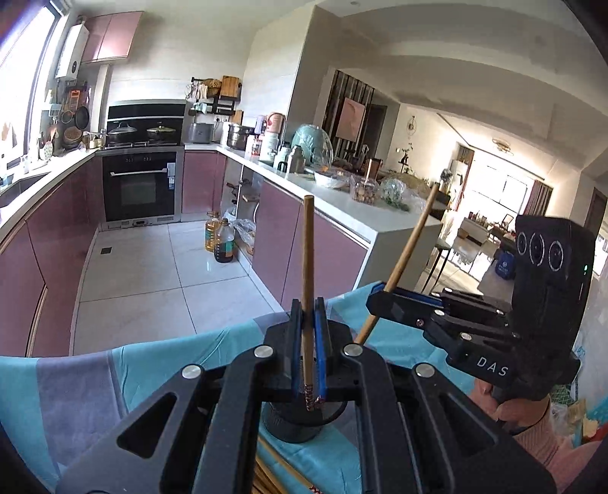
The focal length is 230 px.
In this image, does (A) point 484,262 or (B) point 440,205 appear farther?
(A) point 484,262

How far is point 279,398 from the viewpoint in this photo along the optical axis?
67 millimetres

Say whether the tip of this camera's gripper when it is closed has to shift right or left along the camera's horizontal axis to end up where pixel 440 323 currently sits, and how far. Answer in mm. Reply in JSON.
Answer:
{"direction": "right", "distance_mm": 79}

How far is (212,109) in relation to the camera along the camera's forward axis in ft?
7.087

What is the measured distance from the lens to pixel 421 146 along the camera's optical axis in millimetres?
4561

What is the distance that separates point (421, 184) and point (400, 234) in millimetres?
1507

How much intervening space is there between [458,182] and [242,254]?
20.021 ft

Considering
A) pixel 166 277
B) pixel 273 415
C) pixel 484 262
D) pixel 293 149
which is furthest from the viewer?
pixel 484 262

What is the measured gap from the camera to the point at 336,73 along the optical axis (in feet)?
9.355

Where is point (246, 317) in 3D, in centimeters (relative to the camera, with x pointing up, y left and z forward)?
(-42.9, 35.8, 133.2)

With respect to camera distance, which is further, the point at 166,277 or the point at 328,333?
the point at 166,277

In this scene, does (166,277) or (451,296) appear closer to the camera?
(451,296)

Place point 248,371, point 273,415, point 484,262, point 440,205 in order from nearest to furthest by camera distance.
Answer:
point 248,371 → point 273,415 → point 440,205 → point 484,262

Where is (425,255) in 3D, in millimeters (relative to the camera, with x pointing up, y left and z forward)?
(-43, -573, 1025)

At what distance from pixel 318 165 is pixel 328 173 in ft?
1.191

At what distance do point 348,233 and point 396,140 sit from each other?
13.794 ft

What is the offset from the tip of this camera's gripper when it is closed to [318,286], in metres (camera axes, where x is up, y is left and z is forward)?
(-0.139, -0.053, 0.864)

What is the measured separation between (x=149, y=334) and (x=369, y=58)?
3493mm

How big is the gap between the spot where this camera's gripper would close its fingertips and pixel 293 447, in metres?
0.231

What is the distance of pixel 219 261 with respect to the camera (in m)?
1.749

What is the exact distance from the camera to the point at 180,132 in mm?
1965

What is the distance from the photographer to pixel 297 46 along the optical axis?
1.345 metres

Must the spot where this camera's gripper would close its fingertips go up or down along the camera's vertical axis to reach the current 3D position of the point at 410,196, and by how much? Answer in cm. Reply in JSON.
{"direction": "up", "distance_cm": 28.0}

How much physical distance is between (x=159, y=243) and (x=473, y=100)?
4318mm

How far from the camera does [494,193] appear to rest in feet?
14.017

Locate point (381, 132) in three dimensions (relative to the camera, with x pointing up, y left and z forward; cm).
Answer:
(216.1, -143.7, 393.0)

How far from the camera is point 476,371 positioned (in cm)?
8.3
